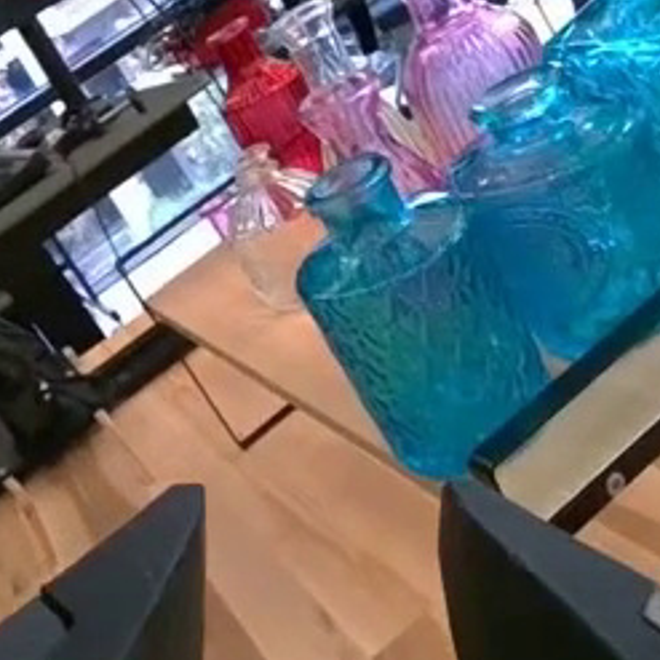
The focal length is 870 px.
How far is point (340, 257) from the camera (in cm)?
28.9
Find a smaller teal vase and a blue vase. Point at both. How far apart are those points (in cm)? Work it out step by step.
Smaller teal vase: pixel (557, 180), depth ≈ 27.0 cm
Blue vase: pixel (426, 332), depth ≈ 27.4 cm
Gap across the image ≈ 6.2 cm
Depth gap = 27.4 − 27.0 = 0.4 cm
Straight-line distance = √(gap across the image² + depth gap²) = √(6.2² + 0.4²) = 6.2 cm
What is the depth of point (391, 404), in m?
0.294
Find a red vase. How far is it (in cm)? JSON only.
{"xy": [265, 84], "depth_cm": 54.2}
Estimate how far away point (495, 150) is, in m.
0.293
